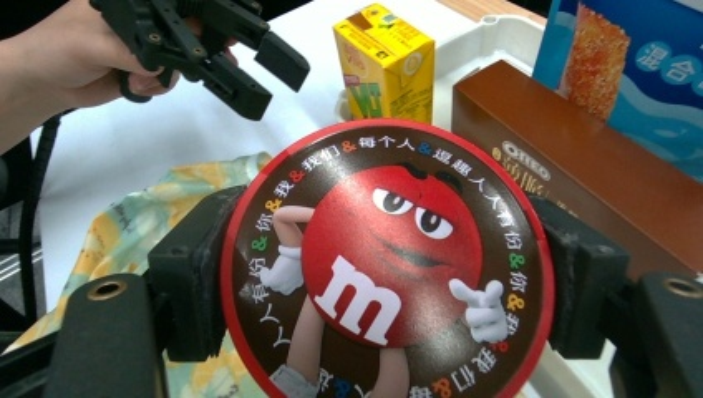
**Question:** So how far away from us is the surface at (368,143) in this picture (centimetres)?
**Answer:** 8.1 centimetres.

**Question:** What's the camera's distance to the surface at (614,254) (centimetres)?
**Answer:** 6.8 centimetres.

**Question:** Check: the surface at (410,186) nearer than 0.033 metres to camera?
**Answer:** No.

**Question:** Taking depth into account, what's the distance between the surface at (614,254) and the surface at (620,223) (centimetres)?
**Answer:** 16.2 centimetres.

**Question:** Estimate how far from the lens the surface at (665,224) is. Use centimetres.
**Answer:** 18.6 centimetres.

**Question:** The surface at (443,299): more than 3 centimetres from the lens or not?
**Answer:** Yes.

